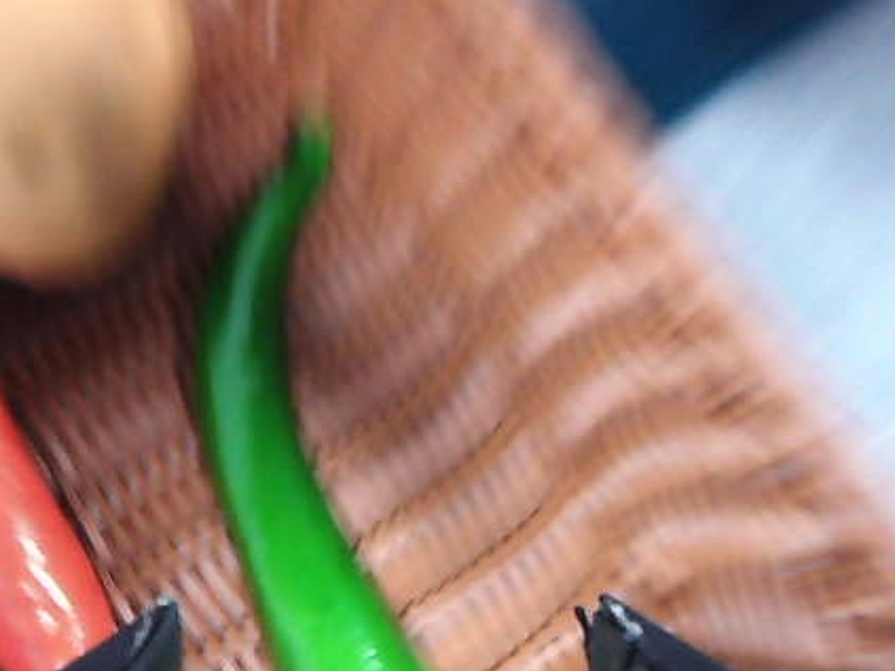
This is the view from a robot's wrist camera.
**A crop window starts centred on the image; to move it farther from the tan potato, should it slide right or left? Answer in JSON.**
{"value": "right"}

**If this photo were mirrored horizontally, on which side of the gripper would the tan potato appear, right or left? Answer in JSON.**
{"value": "right"}

